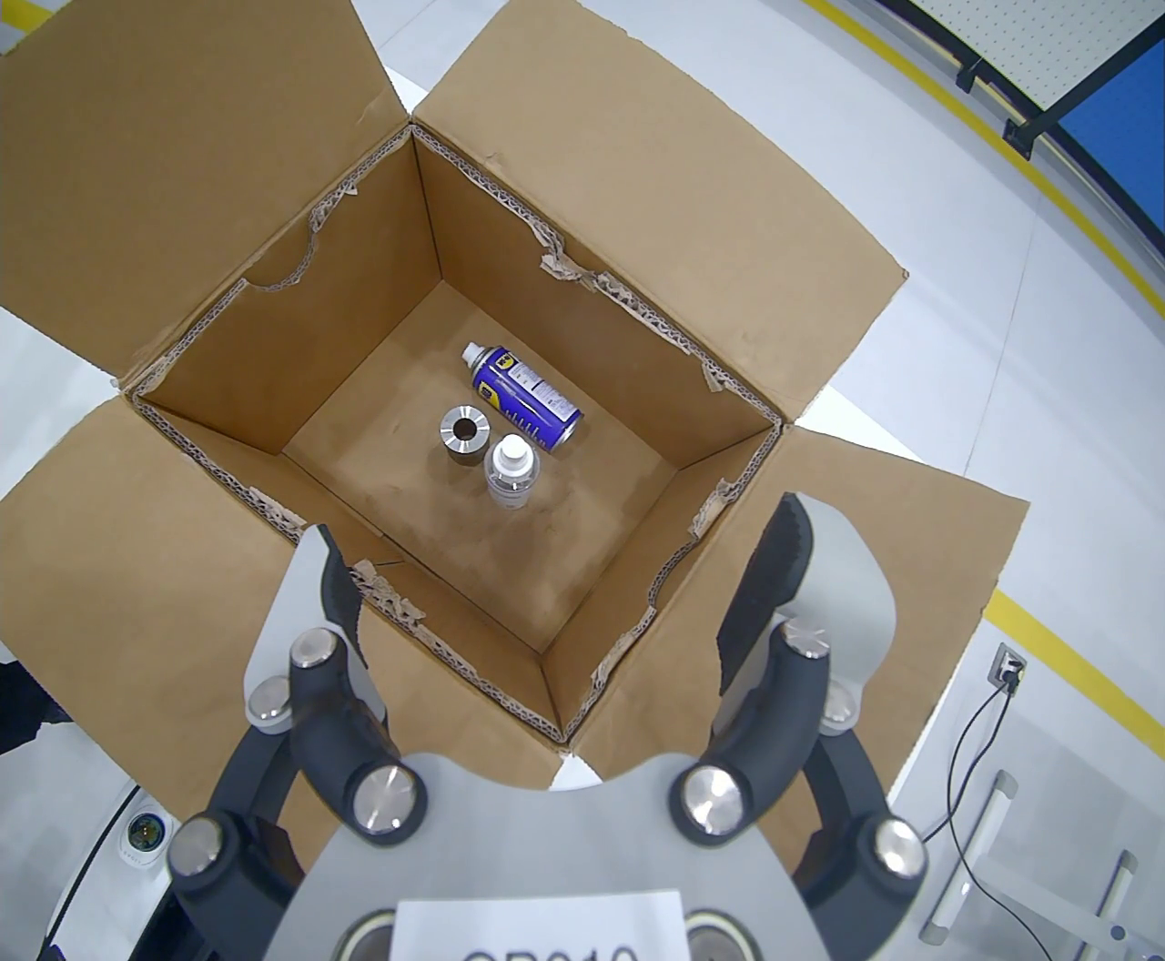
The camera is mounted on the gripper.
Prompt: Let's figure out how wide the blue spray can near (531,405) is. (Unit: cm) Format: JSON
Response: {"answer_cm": 4.4}

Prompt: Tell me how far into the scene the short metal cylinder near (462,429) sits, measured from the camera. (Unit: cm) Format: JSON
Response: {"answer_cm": 35.9}

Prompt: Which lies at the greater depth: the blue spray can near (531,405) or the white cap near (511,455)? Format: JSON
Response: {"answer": "blue spray can"}

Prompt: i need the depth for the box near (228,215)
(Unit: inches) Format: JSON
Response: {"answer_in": 8.7}

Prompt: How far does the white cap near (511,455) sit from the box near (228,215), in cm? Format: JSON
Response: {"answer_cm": 19.7}

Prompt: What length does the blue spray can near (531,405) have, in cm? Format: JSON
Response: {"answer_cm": 11.6}

